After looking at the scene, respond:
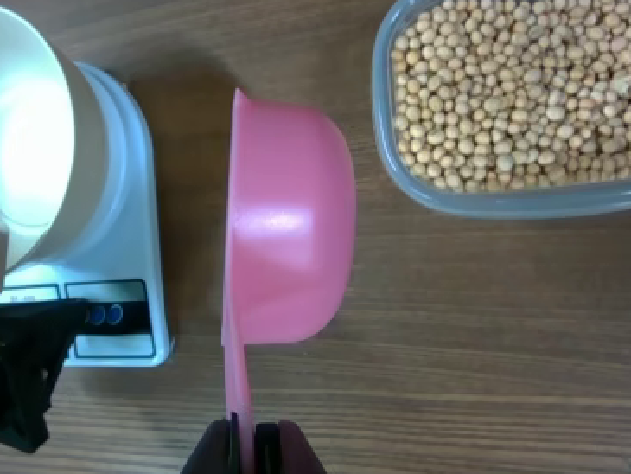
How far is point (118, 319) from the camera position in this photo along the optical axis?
375mm

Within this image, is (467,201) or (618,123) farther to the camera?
(618,123)

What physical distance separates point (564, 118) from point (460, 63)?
0.188 feet

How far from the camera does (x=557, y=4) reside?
0.290 metres

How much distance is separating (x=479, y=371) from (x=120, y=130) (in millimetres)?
267

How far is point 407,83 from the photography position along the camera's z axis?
28.0 centimetres

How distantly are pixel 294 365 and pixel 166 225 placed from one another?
5.18 inches

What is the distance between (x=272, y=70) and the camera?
0.370 meters

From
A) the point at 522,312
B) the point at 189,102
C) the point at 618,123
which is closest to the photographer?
the point at 618,123

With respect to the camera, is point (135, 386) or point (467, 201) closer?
point (467, 201)

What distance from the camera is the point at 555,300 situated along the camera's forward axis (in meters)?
0.326

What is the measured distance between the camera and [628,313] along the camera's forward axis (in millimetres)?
317

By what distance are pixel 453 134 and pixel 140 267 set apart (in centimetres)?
21.5

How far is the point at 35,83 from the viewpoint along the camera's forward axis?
0.365 metres

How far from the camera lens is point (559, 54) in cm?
29.1

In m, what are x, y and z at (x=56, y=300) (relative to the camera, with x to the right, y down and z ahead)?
(-0.176, 0.043, 0.362)

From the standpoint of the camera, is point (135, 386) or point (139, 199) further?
point (135, 386)

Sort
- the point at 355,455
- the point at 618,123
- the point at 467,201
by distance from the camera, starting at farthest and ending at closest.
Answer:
the point at 355,455
the point at 618,123
the point at 467,201

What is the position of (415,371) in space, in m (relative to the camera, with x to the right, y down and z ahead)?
(0.059, 0.080, 0.343)

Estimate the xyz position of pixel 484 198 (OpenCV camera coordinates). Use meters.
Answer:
(0.076, -0.018, 0.266)

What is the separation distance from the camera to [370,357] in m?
0.350

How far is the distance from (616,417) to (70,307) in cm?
33.1

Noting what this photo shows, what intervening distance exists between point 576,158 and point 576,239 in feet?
0.198
